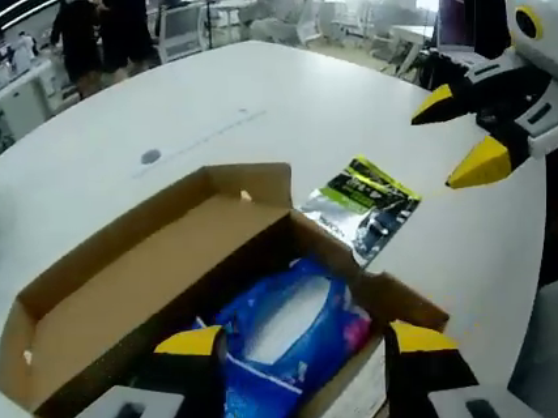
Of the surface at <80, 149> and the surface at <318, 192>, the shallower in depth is the surface at <318, 192>.
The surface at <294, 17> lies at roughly two hundred thirty-six centimetres from the camera.
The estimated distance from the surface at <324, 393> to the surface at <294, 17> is three hundred five centimetres.
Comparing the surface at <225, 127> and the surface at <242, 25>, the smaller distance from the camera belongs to the surface at <225, 127>.
